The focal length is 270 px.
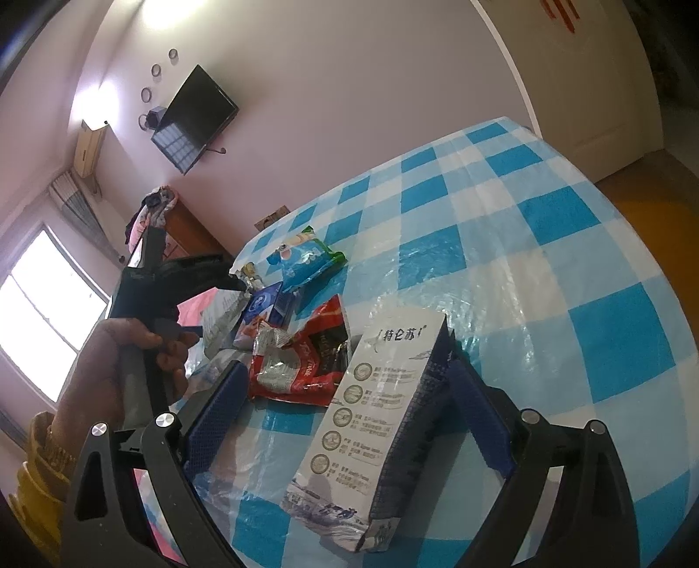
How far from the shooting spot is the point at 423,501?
97mm

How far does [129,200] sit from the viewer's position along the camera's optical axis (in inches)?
74.89

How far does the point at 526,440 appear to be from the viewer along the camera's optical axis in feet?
0.198

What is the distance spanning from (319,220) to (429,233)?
224 mm

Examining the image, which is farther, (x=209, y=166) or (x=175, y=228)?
(x=175, y=228)

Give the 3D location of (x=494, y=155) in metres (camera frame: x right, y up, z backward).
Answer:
(0.165, 0.156, -0.252)

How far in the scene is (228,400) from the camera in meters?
0.094

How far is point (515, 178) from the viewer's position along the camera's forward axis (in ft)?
0.678

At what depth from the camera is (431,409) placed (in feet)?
0.385

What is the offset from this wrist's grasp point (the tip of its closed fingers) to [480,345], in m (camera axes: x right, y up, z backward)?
(0.072, 0.005, -0.008)

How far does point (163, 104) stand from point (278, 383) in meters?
2.060

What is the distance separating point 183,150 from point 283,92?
813 millimetres

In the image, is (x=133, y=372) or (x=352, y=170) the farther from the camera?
(x=352, y=170)

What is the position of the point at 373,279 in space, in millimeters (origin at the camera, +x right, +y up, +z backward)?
(19, 9, -234)

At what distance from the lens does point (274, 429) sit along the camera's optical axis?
183 millimetres

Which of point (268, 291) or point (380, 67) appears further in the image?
point (380, 67)

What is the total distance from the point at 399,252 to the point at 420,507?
0.198 metres

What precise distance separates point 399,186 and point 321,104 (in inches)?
46.04

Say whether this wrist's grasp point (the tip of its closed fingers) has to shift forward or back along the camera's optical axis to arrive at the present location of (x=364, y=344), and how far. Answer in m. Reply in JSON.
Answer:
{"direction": "forward", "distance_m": 0.030}

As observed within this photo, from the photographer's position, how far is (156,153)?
1475mm

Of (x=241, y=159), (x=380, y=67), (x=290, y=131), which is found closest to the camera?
(x=380, y=67)

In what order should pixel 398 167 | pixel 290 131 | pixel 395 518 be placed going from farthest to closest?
1. pixel 290 131
2. pixel 398 167
3. pixel 395 518

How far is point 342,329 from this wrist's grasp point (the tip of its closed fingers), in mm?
60

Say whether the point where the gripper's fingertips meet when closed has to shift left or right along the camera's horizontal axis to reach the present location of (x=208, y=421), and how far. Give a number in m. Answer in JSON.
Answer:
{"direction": "left", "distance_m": 0.052}

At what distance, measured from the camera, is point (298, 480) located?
4.35 inches

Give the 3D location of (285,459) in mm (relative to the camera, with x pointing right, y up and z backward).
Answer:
(-47, -120, -159)
